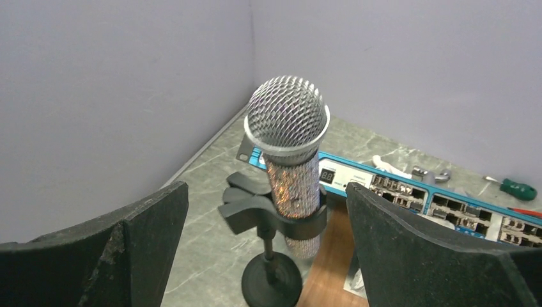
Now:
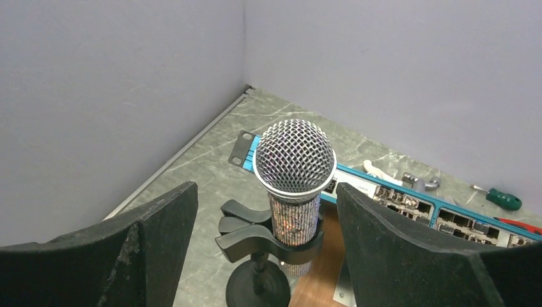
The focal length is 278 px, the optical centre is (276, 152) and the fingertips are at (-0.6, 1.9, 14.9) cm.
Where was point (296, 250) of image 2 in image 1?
[297, 222]
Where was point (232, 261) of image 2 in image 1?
[237, 233]
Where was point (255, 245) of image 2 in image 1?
[258, 218]
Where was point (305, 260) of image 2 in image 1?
[309, 236]
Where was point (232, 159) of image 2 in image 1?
[240, 156]
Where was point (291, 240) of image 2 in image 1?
[290, 211]
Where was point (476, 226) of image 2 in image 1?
[468, 209]
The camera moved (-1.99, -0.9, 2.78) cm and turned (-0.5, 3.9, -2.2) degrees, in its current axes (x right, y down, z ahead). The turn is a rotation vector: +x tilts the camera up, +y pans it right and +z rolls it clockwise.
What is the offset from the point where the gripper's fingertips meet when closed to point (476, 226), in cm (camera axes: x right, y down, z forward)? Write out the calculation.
Same point in image 1: (468, 209)
Lens distortion: small
Without the rotation = (468, 209) rotated by (0.5, -3.9, 2.2) degrees = (439, 211)
Disparity in x = 439 - 476 = -37 px
Pixels from centre = 439 - 276 = 163 px
Depth = (focal length * move right - pixels from centre * move ahead) / disparity = (278 * (-1.99) - 163 * 2.78) / (-37) = (-553.22 - 453.14) / (-37) = -1006.36 / (-37) = 27.2 cm
Right of the camera: about 19.8 cm
Down from the camera: about 7.4 cm
Offset = (right, down, depth) - fingertips = (19.8, 7.4, 27.2) - (-0.6, 1.9, 14.9) = (20.4, 5.5, 12.3) cm
Between the fingers? no
